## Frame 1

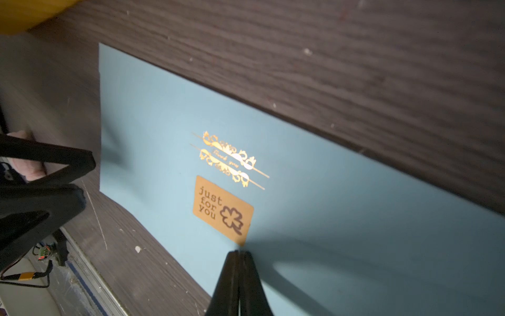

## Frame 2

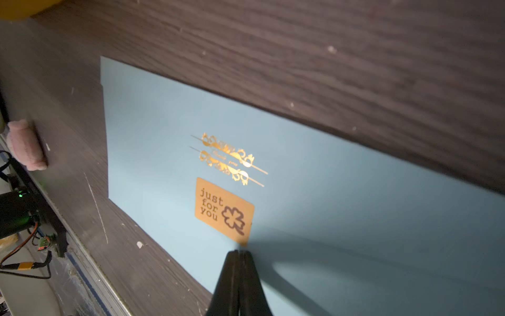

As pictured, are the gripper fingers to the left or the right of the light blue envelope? Left.
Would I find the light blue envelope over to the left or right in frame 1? Right.
